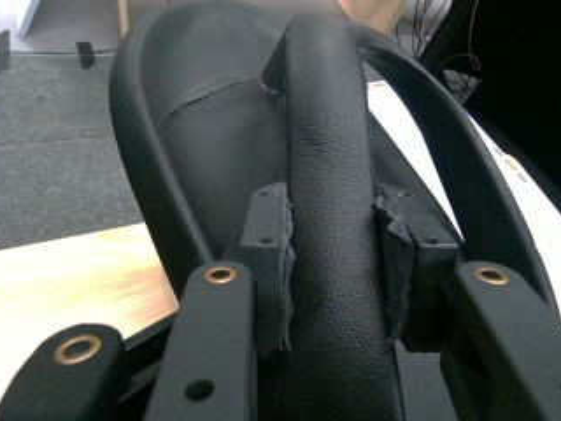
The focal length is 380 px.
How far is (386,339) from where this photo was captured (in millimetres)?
86

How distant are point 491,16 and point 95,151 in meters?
1.265

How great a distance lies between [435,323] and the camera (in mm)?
81

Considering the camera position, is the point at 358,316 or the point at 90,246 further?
the point at 90,246

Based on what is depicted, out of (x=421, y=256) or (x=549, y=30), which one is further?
(x=549, y=30)

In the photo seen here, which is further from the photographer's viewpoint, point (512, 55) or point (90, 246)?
point (512, 55)

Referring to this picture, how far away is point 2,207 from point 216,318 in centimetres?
119.4

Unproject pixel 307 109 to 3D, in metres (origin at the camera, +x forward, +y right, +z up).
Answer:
(0.122, 0.009, 0.032)

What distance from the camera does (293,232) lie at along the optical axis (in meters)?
0.098

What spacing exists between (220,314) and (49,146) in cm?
129.0

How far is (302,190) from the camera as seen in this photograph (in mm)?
104

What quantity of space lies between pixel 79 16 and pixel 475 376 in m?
1.795

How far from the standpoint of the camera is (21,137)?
3.736ft

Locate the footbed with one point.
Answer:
[211, 149]

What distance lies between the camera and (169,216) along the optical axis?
0.339 feet

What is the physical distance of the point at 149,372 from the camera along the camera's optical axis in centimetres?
6.7

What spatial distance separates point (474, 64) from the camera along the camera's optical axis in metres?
1.235

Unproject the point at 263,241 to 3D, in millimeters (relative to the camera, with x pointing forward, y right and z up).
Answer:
(80, -3, -6)
